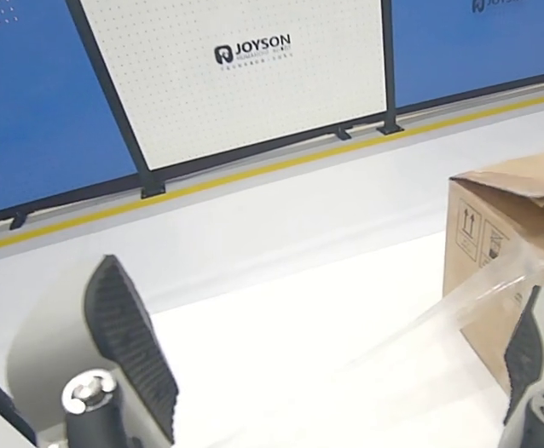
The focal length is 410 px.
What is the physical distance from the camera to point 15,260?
2.131 meters

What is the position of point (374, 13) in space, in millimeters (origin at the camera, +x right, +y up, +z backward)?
(563, 1161, -2294)

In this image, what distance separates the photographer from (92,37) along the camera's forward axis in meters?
2.082

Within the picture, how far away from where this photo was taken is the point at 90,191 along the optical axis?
242.6cm

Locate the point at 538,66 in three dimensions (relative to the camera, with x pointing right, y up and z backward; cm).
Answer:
(179.8, 108.6, -264.5)

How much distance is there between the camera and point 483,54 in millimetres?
2533

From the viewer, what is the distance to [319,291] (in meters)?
0.500

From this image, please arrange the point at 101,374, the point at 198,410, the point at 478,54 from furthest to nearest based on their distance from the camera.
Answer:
the point at 478,54, the point at 198,410, the point at 101,374

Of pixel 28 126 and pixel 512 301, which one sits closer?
pixel 512 301

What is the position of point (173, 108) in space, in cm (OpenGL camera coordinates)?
(-51.8, 61.1, -231.2)

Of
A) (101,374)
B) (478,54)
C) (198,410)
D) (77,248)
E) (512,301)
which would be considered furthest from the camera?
(478,54)

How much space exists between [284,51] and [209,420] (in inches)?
87.50

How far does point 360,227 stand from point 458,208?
1432 mm

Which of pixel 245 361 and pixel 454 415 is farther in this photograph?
pixel 245 361

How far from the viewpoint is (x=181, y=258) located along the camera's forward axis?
1857 millimetres

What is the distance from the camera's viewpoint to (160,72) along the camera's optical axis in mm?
2216

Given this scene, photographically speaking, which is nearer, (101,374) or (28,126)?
(101,374)

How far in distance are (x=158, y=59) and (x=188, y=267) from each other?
109.7cm

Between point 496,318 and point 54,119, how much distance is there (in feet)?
7.708

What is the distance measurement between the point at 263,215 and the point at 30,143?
1257mm

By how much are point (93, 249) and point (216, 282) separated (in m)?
0.776

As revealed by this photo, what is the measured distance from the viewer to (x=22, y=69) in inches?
81.44

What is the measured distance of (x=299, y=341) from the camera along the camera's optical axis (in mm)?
440
